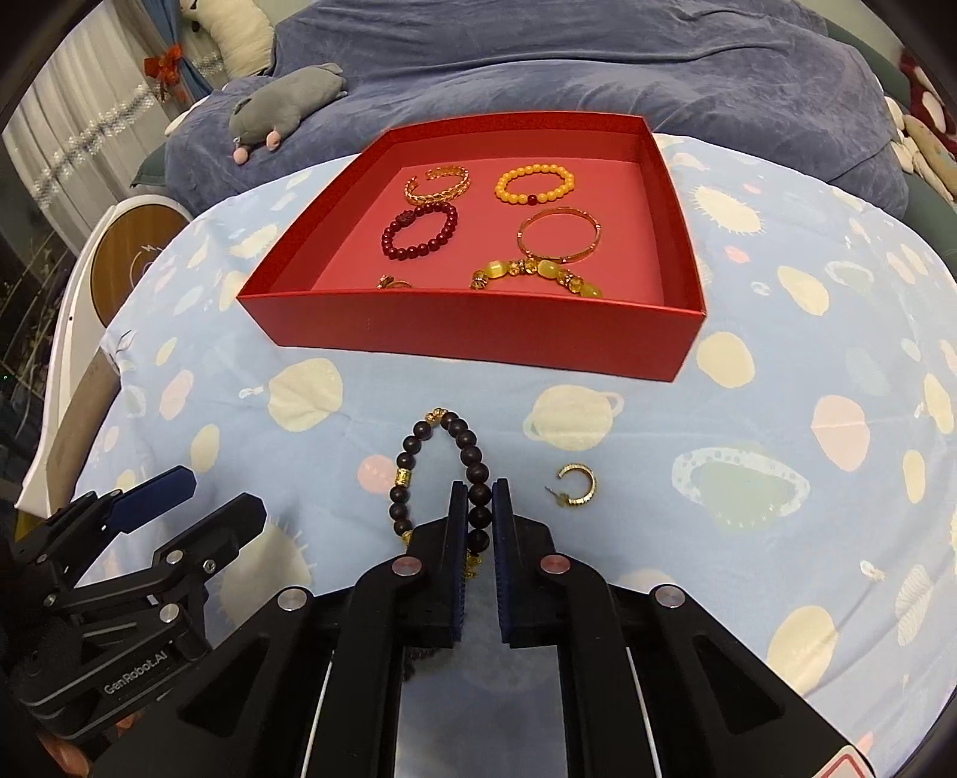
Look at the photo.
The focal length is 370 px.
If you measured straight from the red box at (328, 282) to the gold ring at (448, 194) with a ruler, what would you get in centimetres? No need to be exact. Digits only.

12

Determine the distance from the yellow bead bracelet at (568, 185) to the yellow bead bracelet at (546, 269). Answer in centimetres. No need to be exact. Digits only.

10

